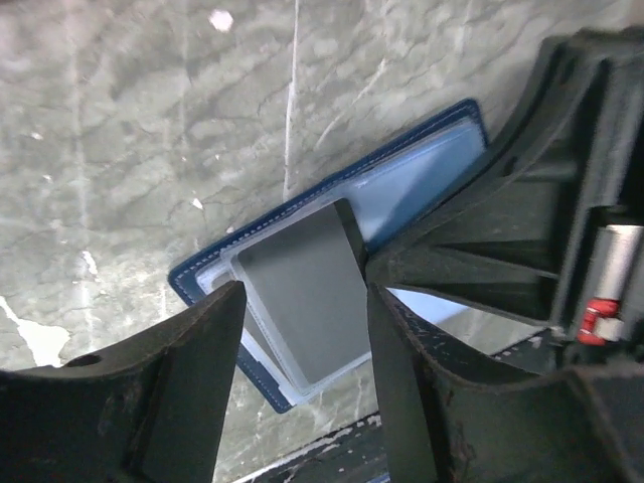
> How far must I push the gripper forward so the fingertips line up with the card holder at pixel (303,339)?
0.7 cm
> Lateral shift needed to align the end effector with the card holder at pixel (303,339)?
left: 1.0 cm
